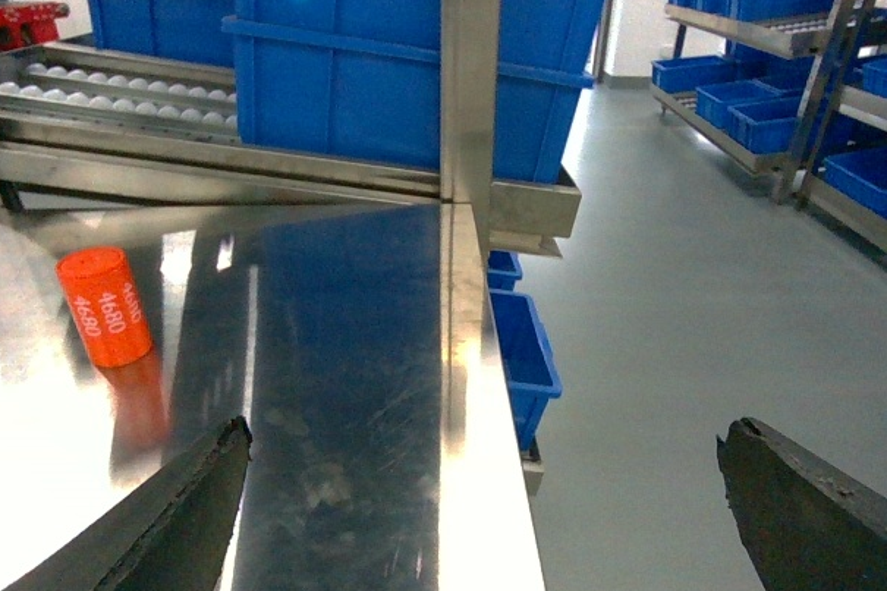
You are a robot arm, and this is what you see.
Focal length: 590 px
[request] Give the distance from the end effector fingertips to the capacitor.
[reply] About 16.4 in from the capacitor.
